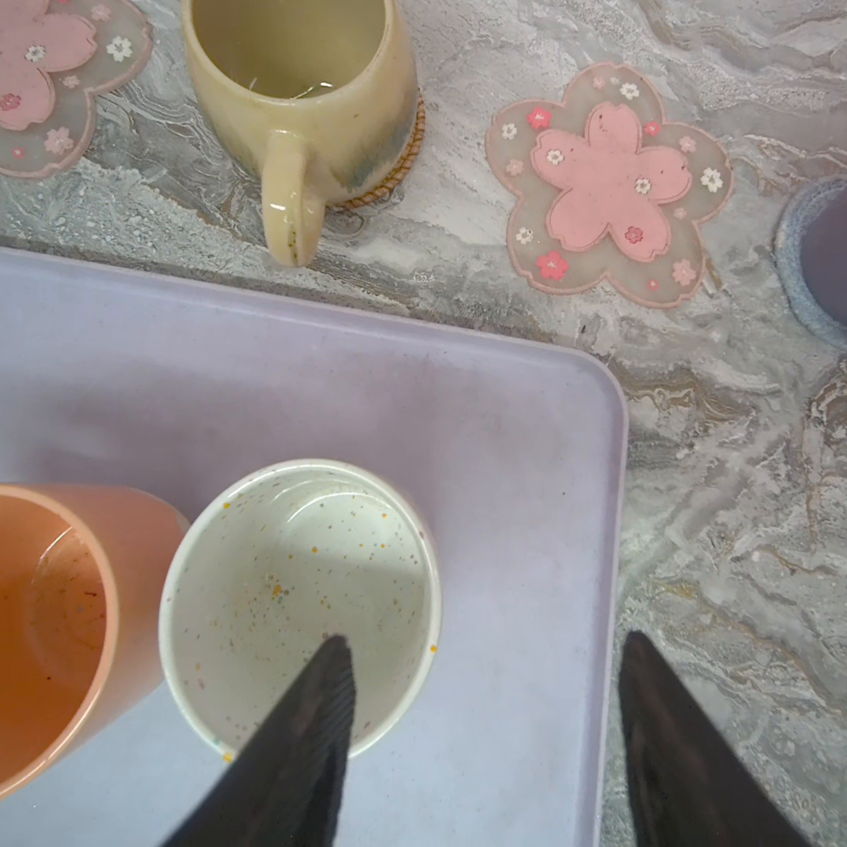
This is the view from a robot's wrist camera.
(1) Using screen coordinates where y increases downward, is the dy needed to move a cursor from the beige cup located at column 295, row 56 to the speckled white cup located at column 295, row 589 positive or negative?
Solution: positive
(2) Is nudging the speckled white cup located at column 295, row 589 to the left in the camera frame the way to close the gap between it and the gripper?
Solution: no
